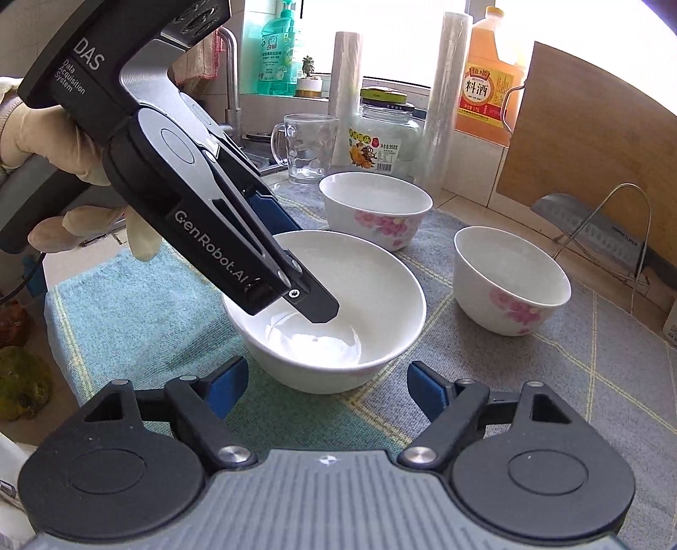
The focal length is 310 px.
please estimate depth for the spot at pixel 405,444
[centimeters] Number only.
15.7

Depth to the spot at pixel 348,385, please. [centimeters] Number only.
13.3

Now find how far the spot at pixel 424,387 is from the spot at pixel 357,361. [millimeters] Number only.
63

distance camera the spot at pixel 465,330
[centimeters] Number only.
23.0

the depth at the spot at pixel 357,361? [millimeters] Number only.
173

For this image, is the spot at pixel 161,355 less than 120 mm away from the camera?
No

